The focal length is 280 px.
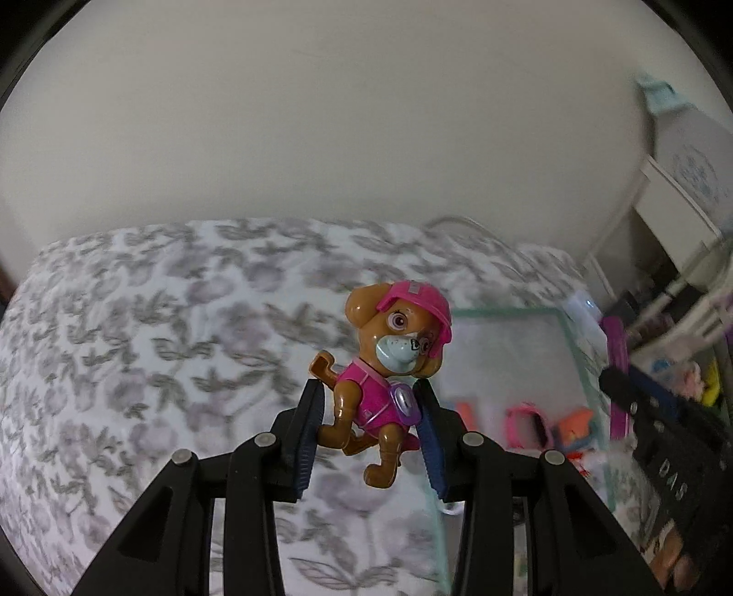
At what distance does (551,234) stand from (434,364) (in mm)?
521

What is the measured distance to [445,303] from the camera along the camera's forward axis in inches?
4.20

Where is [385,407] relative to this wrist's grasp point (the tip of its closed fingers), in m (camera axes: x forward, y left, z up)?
(-0.029, -0.008, 0.000)

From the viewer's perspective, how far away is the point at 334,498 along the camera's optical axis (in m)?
0.21

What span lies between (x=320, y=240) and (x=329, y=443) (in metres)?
0.33

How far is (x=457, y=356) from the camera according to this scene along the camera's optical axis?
29.9 cm

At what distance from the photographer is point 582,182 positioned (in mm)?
353

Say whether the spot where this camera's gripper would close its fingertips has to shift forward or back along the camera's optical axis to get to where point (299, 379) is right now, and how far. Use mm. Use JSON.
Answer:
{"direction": "forward", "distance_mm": 140}

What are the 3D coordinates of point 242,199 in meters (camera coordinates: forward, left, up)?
(0.396, 0.198, 0.186)

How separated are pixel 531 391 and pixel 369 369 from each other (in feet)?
0.89

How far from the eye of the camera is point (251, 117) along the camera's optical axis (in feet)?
0.96

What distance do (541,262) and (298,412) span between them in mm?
481

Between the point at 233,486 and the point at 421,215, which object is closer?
the point at 233,486

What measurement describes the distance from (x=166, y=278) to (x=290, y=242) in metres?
0.19

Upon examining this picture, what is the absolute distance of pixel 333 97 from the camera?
0.28m

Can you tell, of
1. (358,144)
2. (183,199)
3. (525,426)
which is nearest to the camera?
(525,426)

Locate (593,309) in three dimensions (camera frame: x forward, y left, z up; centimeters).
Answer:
(33.5, -35.7, 0.9)

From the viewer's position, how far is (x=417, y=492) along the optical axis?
0.719 ft

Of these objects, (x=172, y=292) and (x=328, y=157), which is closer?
(x=172, y=292)

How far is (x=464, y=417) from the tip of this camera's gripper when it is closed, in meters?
0.15

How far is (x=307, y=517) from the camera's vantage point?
19.7 cm

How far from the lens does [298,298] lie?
12.72 inches

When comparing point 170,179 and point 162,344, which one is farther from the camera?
point 170,179

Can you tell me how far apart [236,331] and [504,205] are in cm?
45.3

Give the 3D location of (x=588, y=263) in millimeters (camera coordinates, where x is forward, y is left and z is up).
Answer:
(481, -502, 115)

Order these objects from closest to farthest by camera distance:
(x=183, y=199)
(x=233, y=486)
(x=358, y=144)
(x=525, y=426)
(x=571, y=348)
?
(x=233, y=486)
(x=525, y=426)
(x=571, y=348)
(x=358, y=144)
(x=183, y=199)

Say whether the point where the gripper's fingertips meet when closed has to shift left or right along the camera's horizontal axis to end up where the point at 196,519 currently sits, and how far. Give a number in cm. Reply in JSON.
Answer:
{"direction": "left", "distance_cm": 4.4}
